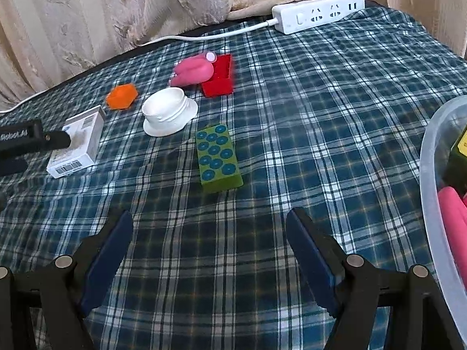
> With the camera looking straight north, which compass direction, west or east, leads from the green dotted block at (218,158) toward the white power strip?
East
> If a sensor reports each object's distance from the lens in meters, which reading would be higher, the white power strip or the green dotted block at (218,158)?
The white power strip
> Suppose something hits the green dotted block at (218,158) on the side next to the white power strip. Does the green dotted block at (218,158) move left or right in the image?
Left
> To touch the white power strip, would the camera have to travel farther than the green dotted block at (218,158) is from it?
Yes
